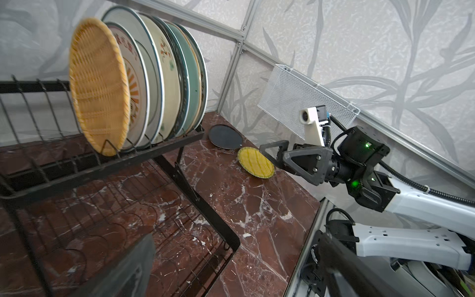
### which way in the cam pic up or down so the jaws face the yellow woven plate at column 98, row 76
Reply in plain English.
Head up to aim at the yellow woven plate at column 98, row 76.

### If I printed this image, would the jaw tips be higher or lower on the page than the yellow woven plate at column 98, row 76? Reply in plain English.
In the image, the jaw tips appear lower than the yellow woven plate at column 98, row 76.

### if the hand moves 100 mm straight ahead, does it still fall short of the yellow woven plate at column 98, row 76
Yep.

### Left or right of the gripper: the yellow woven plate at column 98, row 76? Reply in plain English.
From what I can see, left.

